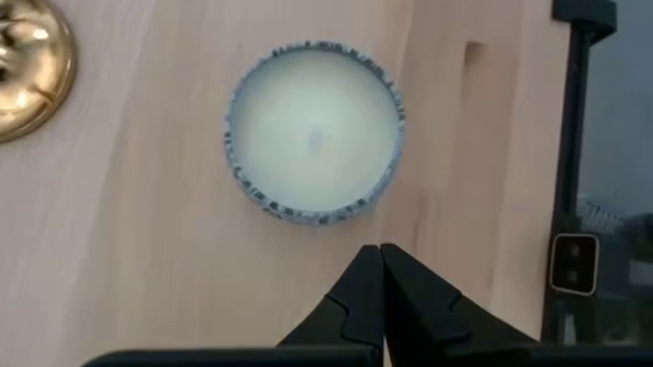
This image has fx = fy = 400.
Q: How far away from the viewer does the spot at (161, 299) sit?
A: 158 mm.
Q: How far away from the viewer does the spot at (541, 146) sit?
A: 335 mm.
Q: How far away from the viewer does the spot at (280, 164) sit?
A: 134 mm.
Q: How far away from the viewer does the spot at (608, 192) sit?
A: 1240 mm.
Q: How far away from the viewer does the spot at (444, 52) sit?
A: 339 mm.
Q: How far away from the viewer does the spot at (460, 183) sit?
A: 325 mm.
